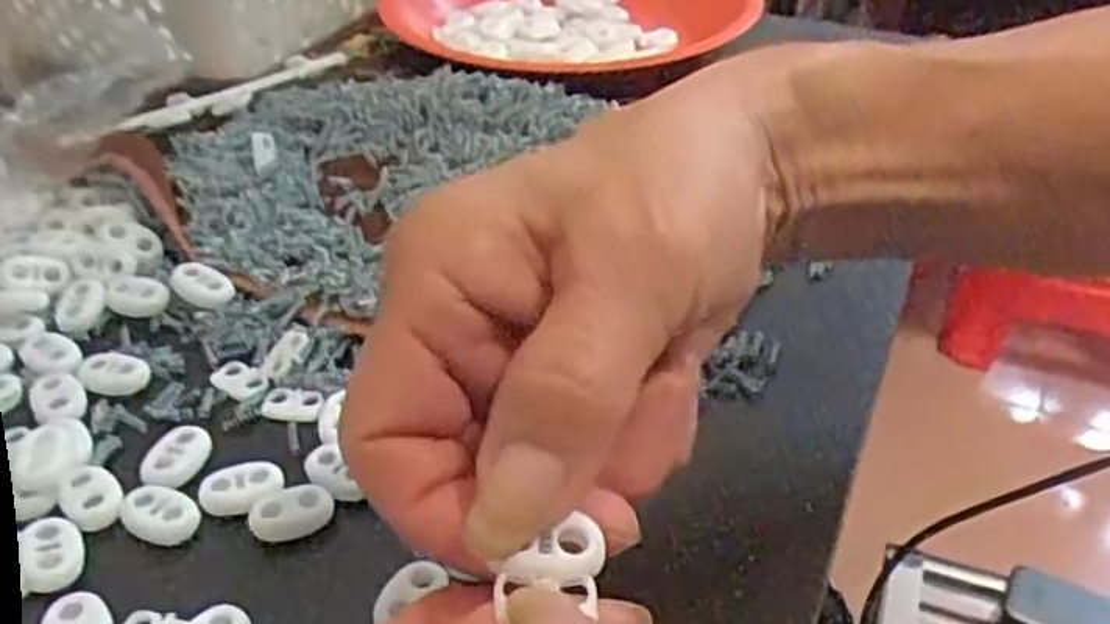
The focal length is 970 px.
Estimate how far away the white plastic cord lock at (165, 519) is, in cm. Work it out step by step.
Opposite edges: (119, 516), (201, 516)
Actual span: about 2.3 cm
Span in the image = 201 - 119 = 82 px
Depth = focal length * actual span / span in the image = 970 * 2.3 / 82 = 27.2 cm
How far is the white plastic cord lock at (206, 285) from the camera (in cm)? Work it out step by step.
Opposite edges: (171, 271), (232, 298)
Actual span: about 2.4 cm
Span in the image = sqrt((232 - 171)^2 + (298 - 271)^2) = 67 px
Depth = focal length * actual span / span in the image = 970 * 2.4 / 67 = 34.7 cm
